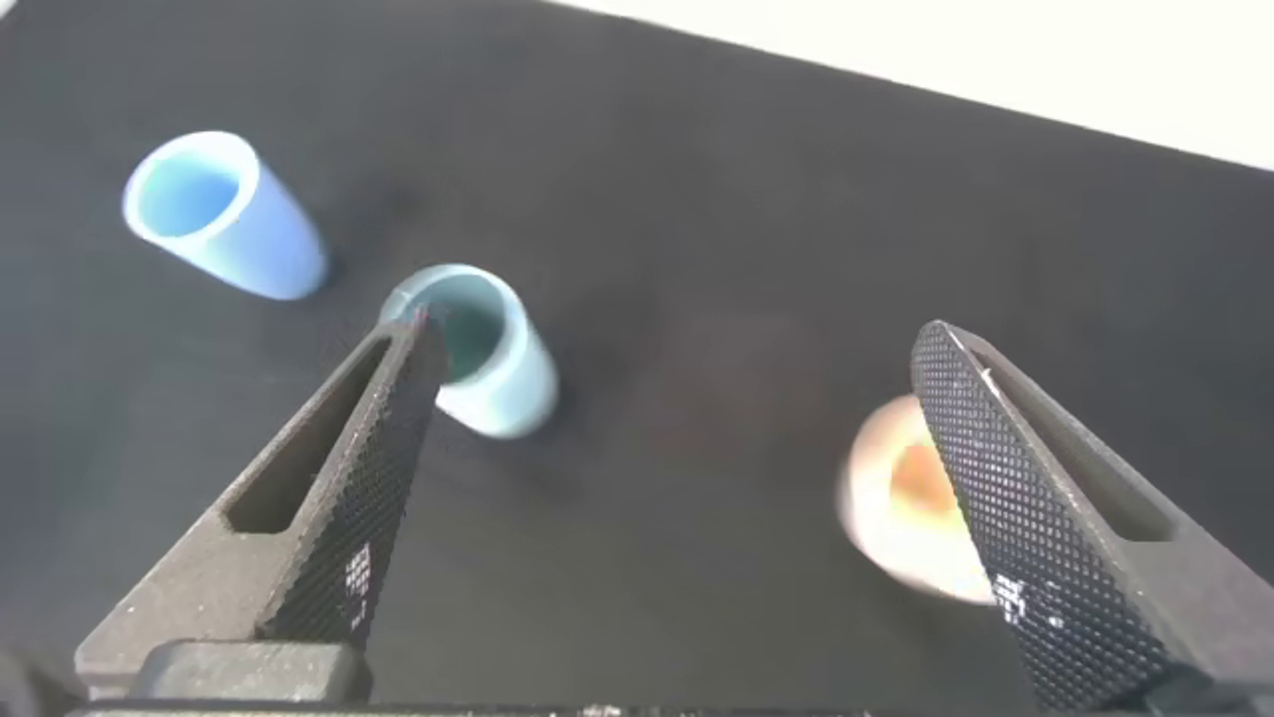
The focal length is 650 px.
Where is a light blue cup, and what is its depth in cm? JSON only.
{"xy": [241, 245], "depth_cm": 38.3}
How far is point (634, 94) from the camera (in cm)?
49.1
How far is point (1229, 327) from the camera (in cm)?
39.1
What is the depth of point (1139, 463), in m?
0.365
